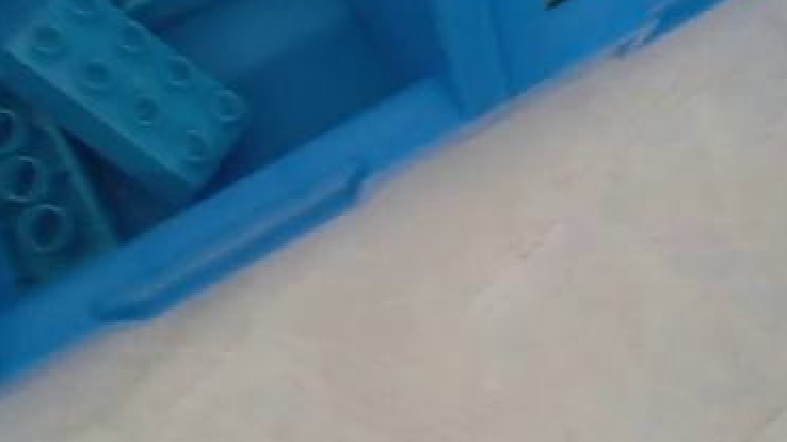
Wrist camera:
Question: distance from camera to the small blue brick located at 111,84 in meters?
Answer: Its depth is about 0.227 m.

Question: The small blue brick located at 111,84 less wide than 0.018 m? Reply YES or NO.
Answer: NO.

Question: How long is the small blue brick located at 111,84 in actual size in meters?
Answer: around 0.062 m

